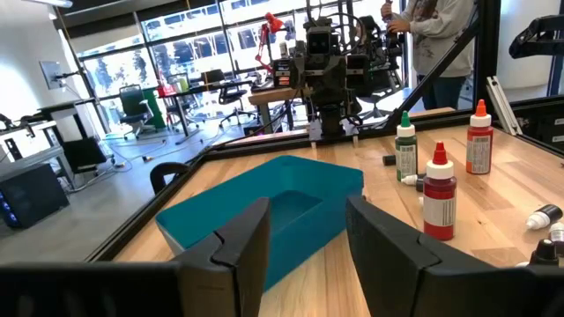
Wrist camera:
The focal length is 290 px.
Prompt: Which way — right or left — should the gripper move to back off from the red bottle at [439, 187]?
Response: left

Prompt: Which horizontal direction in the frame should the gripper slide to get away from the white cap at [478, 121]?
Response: left

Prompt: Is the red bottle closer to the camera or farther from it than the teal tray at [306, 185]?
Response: closer

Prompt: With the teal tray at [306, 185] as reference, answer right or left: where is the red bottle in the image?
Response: right

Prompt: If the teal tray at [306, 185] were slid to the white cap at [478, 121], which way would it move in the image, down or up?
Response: up

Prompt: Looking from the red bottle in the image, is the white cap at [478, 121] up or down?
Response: up

